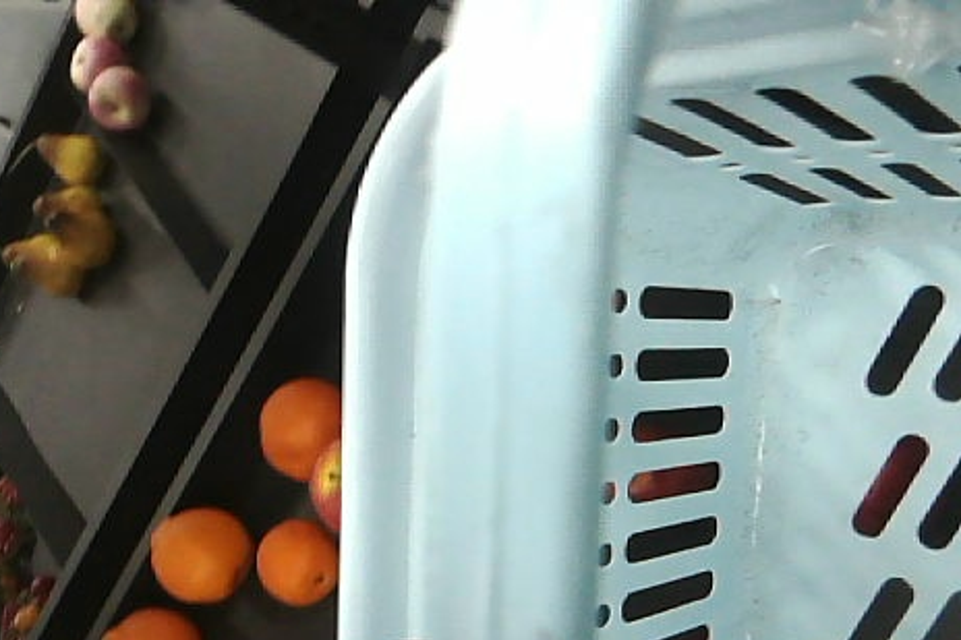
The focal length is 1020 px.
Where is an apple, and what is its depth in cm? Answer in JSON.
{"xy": [119, 92], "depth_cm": 134.7}
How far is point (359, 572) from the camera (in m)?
0.228
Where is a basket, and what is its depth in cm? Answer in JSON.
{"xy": [856, 392], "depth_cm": 29.1}
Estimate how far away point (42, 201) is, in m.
1.376
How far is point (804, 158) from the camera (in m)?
0.229
